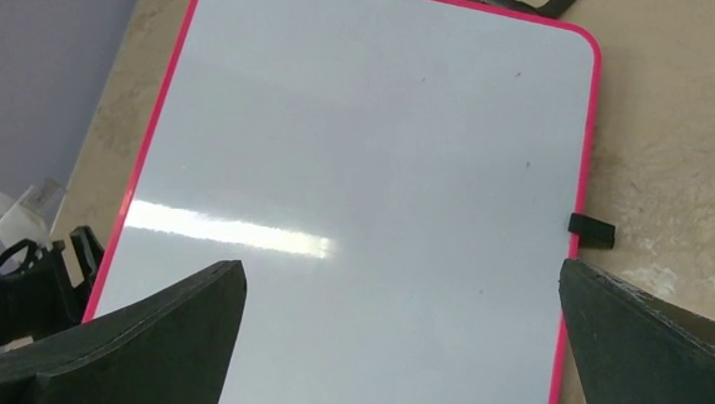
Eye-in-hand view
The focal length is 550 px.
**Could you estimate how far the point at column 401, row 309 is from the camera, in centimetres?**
I'd say 35.1 cm.

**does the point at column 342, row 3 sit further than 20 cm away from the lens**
Yes.

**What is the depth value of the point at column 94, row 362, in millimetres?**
Around 79 mm.

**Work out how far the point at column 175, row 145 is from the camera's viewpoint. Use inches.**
14.7 in or so.

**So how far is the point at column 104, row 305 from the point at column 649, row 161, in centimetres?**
Somewhere around 37.7 cm.

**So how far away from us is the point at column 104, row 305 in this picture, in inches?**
Its depth is about 14.1 in.

